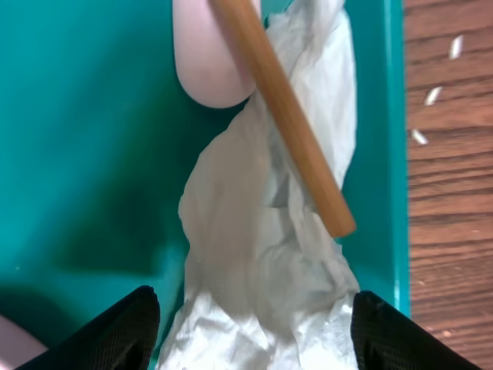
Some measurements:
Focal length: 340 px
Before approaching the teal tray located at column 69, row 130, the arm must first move 5.1 centimetres to the left and 4.6 centimetres up.
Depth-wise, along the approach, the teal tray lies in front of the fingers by 1.8 centimetres.
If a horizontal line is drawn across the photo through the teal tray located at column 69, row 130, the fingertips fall below it.
